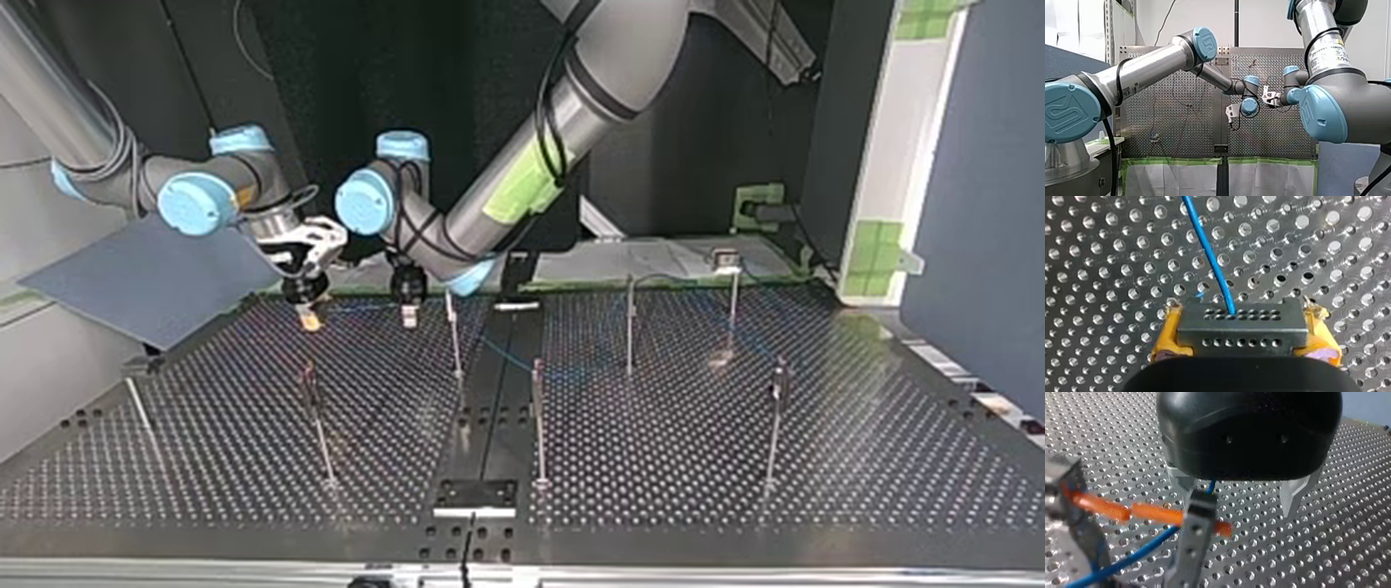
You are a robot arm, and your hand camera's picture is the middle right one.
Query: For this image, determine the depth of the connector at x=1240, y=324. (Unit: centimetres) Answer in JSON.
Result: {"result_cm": 11.6}
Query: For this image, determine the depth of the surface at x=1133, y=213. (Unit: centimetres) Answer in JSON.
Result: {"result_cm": 26.5}
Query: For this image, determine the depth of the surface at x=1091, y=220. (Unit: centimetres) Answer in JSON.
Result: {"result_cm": 27.8}
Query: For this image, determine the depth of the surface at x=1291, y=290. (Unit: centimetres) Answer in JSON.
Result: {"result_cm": 25.5}
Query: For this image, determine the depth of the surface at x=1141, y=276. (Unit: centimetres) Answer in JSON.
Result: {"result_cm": 28.3}
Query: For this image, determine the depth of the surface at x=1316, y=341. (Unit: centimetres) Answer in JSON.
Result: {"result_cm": 11.8}
